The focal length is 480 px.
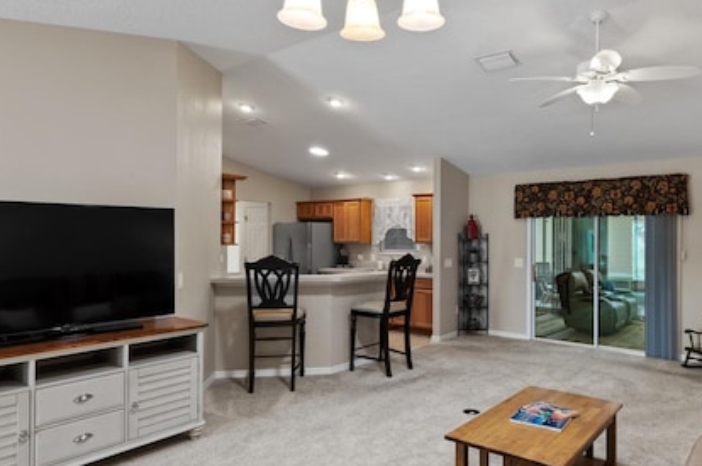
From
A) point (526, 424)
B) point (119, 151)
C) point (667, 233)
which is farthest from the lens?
point (667, 233)

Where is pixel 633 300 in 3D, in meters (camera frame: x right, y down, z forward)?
(3.48, 0.84, 5.45)

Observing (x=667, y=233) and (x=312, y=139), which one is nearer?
(x=667, y=233)

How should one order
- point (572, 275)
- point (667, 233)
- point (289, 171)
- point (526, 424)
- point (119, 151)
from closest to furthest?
point (526, 424)
point (119, 151)
point (667, 233)
point (572, 275)
point (289, 171)

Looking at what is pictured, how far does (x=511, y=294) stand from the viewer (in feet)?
21.3

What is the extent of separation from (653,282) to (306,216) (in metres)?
5.70

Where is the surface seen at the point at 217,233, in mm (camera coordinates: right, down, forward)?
(-1212, 1, 4806)

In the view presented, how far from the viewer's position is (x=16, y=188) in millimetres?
3365

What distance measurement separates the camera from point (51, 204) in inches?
124

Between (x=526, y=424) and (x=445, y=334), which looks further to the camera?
(x=445, y=334)

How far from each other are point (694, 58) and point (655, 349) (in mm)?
3411

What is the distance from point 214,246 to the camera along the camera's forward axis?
4.79m

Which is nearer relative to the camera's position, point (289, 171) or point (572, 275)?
point (572, 275)

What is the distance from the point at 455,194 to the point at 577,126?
2.17 m

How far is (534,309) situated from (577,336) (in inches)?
25.4

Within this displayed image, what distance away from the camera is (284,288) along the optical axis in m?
4.45

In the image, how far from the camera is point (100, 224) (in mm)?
3308

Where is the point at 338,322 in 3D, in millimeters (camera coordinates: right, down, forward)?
(-96, 919, 4996)

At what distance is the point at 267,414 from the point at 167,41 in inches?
115

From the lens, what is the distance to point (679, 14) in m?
2.69

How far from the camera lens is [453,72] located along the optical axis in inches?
157

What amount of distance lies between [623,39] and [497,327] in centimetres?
448

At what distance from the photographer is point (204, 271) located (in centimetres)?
452
